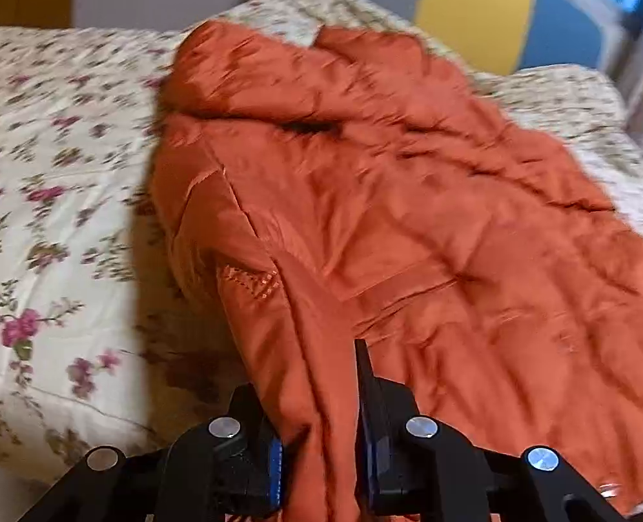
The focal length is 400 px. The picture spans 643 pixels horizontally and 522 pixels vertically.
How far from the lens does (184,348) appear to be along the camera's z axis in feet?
0.61

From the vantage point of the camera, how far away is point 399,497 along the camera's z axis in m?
0.07

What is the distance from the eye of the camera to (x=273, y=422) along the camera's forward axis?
3.29 inches

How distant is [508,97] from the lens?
1091 mm

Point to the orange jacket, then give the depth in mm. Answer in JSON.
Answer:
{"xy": [387, 224], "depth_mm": 237}

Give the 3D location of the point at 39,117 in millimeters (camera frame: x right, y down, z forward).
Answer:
(-275, -138, 301)

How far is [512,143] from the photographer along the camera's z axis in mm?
382

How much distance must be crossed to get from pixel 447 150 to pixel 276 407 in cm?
29.3

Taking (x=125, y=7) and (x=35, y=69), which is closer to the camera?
(x=35, y=69)

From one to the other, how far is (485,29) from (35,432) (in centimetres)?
135.7

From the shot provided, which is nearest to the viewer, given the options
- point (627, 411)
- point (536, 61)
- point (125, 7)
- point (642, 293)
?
point (627, 411)

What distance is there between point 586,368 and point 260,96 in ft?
0.94

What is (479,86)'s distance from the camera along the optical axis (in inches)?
40.69

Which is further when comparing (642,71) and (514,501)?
(642,71)

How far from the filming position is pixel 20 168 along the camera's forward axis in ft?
0.81

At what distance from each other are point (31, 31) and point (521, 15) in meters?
1.33

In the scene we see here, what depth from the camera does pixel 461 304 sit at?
20.5 cm

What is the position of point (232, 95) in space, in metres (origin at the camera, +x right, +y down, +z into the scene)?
(-0.066, -0.123, 0.276)
